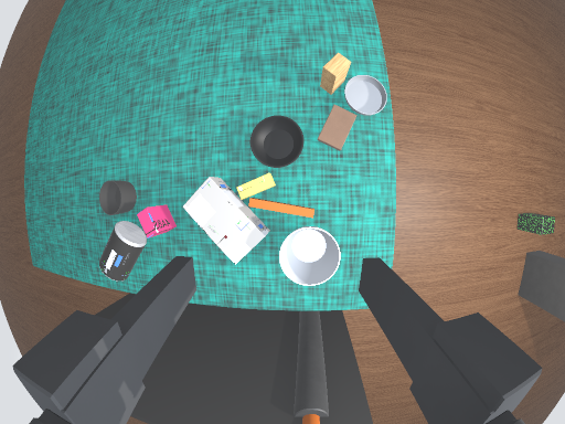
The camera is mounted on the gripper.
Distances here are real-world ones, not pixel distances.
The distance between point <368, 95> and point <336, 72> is 9.7 centimeters.
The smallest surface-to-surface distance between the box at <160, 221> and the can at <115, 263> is 4.3 centimeters.
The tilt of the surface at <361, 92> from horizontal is 0°.
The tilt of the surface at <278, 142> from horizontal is 0°.
